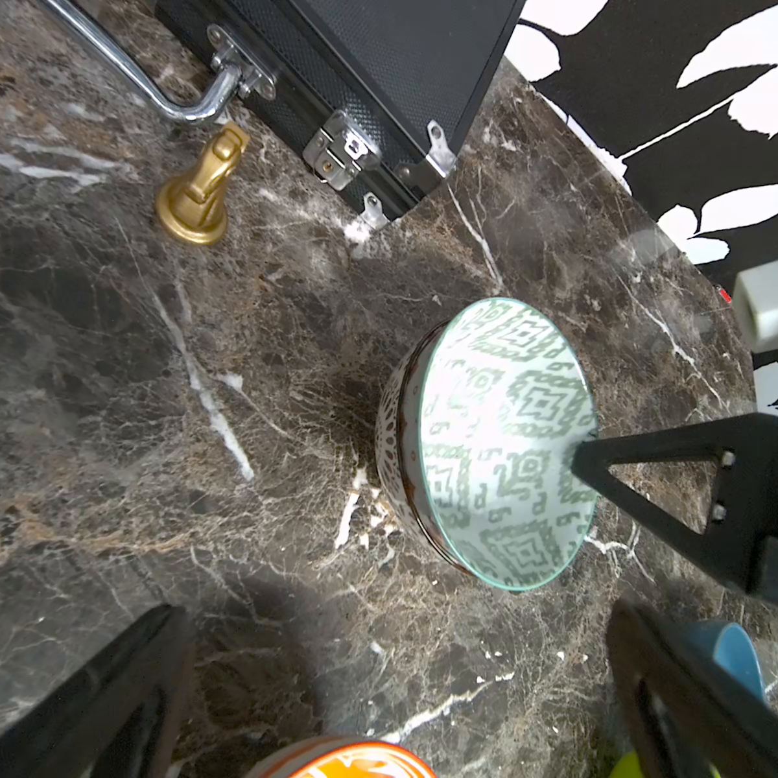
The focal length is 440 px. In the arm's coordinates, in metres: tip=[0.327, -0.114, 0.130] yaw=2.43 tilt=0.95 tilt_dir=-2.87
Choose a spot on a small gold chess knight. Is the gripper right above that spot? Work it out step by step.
Small gold chess knight: at (199, 196)
Going straight down, the gripper lands at: (230, 569)
Offset right in the picture: about -0.037 m
Offset up in the picture: about 0.128 m
Picture right, in the arm's axes = (cos(yaw), sin(yaw)) = (cos(2.43), sin(2.43)) = (-0.757, 0.653)
Picture up, in the arm's axes = (-sin(yaw), cos(yaw)) = (-0.653, -0.757)
Move = offset right * picture right + offset up * picture up = -0.037 * (-0.757, 0.653) + 0.128 * (-0.653, -0.757) = (-0.056, -0.121) m
Target = tip + move = (0.327, -0.114) + (-0.056, -0.121) = (0.271, -0.235) m
Distance to move = sqrt((-0.056)^2 + (-0.121)^2) = 0.133 m
Lined up (within 0.02 m)? 0.133 >= 0.02, so no
